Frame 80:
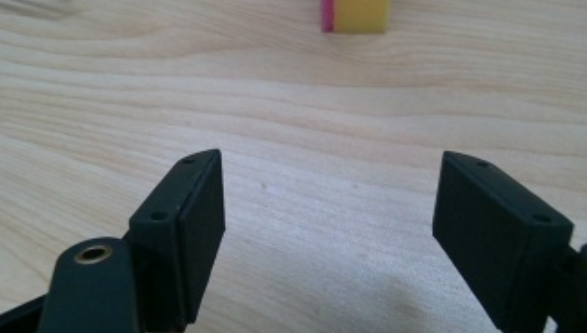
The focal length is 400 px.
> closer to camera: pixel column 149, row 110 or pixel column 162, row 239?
pixel column 162, row 239
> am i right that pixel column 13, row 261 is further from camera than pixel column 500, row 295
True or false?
True.
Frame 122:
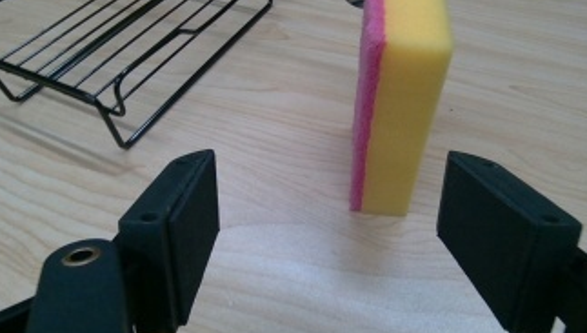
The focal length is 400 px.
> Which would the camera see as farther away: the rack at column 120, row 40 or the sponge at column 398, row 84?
rack
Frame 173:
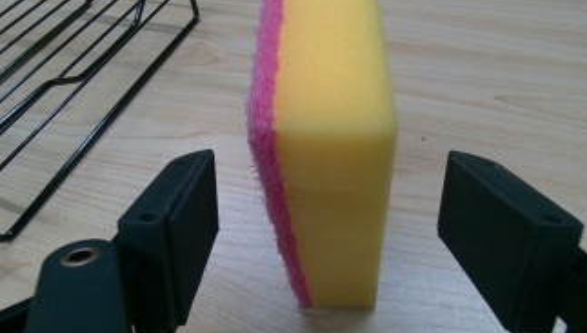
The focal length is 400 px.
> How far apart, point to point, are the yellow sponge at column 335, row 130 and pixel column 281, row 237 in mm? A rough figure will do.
45
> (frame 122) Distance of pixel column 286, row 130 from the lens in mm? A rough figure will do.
261
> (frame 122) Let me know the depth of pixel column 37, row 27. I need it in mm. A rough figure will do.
357
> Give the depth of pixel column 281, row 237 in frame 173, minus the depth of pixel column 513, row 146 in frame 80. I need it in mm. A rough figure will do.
-40
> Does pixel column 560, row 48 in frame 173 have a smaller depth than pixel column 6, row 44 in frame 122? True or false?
True.
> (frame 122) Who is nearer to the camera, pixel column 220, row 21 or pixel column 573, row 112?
pixel column 573, row 112
